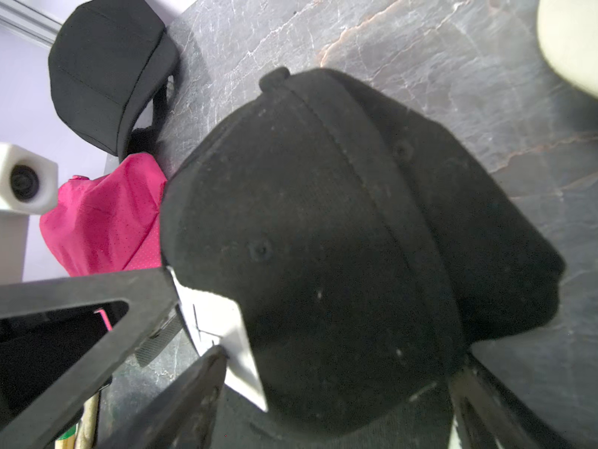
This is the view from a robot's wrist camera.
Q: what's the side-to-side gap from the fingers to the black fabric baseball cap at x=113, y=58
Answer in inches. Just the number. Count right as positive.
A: -10.3
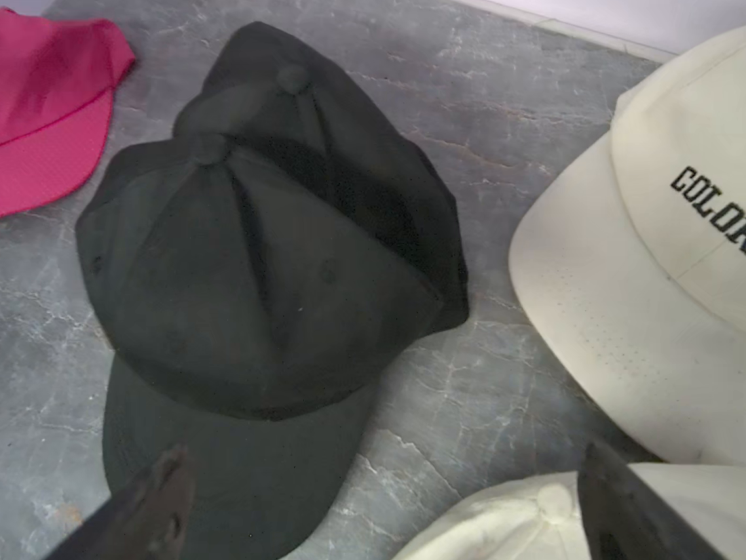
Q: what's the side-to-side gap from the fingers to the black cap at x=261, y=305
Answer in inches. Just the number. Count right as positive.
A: -1.8
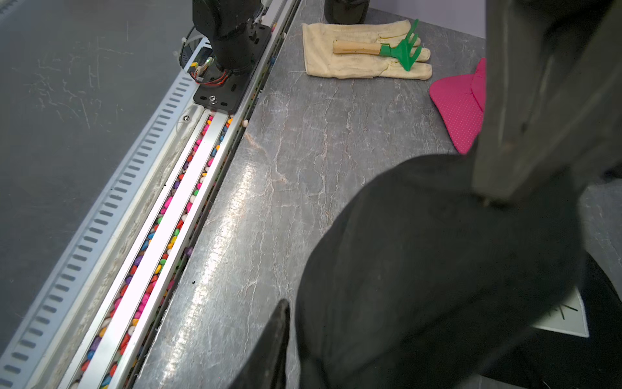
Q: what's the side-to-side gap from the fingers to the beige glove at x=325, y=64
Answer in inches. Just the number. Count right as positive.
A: 0.8
